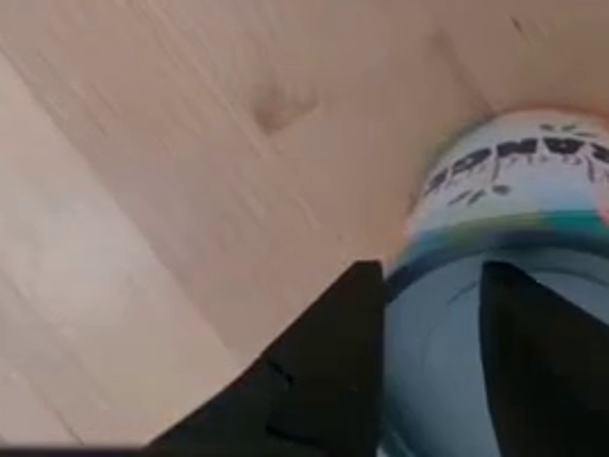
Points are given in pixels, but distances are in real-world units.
Input: Tell me how far it is between the spot at [515, 449] and the spot at [279, 91]. Reply in plain English.
Output: Roughly 3.9 in.
Input: Now find how far the spot at [311, 245] is from the spot at [356, 335]. Reply in plain English.
Output: ~4.0 in
Input: How far is the spot at [515, 449] from me, looking through this camera? Reply in plain English.
Output: The spot at [515, 449] sits about 3.4 in away.
Input: How far from the spot at [284, 222] is the spot at [424, 392]? Reply in plain English.
Output: Around 2.8 in, point to point.
Input: What's the depth to the spot at [424, 392]? Reply in plain English.
Output: Maybe 4.5 in.
Input: Please report the distance between the lens and the spot at [209, 143]. Reply in plain English.
Output: I'd say 6.8 in.
Input: Depth to the spot at [284, 222], please. Reply in plain English.
Output: Looks like 7.0 in.
Input: For this photo, is the spot at [356, 335] or the spot at [311, 245] closer to the camera? Reply in plain English.
Output: The spot at [356, 335] is closest.
